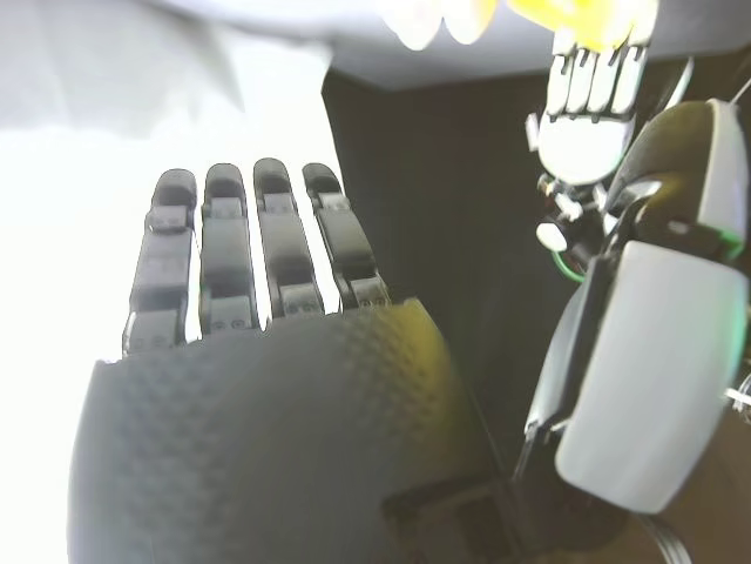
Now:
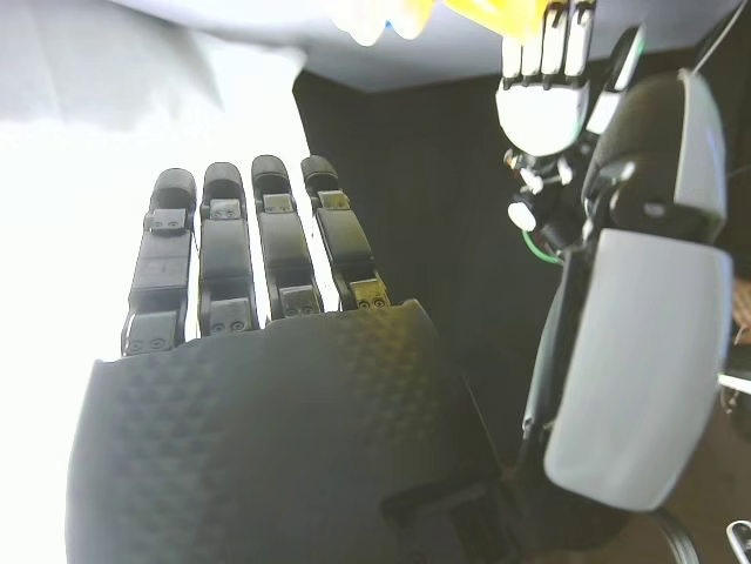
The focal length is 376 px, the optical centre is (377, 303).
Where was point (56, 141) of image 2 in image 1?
[63, 152]
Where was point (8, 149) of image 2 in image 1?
[8, 163]
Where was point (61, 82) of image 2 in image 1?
[68, 84]
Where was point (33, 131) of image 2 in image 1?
[36, 141]
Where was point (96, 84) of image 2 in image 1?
[107, 85]
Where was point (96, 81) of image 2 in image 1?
[107, 82]
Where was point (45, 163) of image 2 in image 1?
[50, 178]
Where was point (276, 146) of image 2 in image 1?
[300, 152]
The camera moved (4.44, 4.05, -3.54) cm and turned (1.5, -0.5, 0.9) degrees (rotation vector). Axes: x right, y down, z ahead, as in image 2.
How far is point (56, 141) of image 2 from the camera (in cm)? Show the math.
In image 1: (63, 152)
Lens distortion: too large to triangulate
Depth by eye ≈ 33.4 cm
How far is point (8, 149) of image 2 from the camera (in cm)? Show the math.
In image 1: (8, 163)
Lens distortion: too large to triangulate
Depth by eye ≈ 30.5 cm
